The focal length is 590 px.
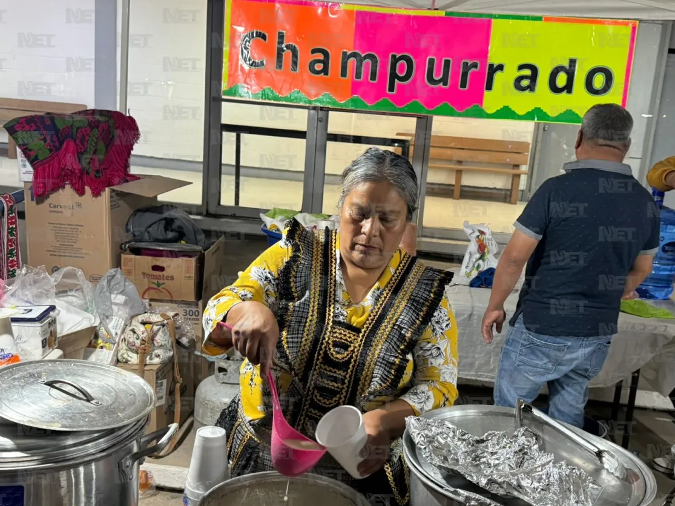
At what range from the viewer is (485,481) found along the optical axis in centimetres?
92

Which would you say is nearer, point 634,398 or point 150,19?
point 634,398

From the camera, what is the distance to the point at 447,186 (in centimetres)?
527

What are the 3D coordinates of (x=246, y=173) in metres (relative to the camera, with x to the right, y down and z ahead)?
(-0.81, -0.71, 5.25)

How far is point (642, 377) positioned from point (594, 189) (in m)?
1.72

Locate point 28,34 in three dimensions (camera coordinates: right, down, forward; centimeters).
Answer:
(-258, -183, 502)

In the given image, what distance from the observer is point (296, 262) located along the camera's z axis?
1.45 metres

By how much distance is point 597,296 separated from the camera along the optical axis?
227 cm

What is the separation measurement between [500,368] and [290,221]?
1415 millimetres

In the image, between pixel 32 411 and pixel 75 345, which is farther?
pixel 75 345

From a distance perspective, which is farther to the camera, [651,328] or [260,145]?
[260,145]

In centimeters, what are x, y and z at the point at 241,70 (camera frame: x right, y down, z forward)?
(-64, -123, 398)

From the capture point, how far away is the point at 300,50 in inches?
152

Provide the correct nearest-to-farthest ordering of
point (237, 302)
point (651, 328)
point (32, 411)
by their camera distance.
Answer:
point (32, 411)
point (237, 302)
point (651, 328)

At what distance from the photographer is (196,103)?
523cm

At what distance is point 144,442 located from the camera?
44.9 inches

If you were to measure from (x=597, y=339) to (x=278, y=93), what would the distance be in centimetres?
259

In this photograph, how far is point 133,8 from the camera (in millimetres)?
4837

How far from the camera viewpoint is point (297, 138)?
4.80 metres

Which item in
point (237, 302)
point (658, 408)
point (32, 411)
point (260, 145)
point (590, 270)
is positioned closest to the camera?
point (32, 411)

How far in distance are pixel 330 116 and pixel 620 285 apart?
291cm

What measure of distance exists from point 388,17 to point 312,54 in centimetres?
54

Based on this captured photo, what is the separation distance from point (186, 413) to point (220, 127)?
7.95 ft
